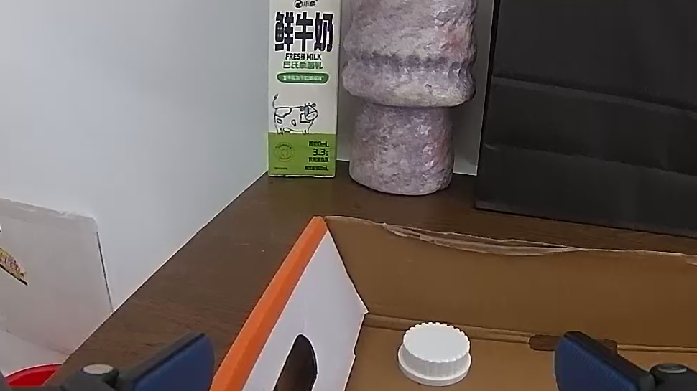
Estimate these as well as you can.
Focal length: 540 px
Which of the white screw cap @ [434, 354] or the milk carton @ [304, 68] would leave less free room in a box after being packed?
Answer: the milk carton
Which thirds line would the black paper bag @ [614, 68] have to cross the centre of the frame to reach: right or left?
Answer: left
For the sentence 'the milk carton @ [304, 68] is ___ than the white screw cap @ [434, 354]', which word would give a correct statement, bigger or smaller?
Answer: bigger
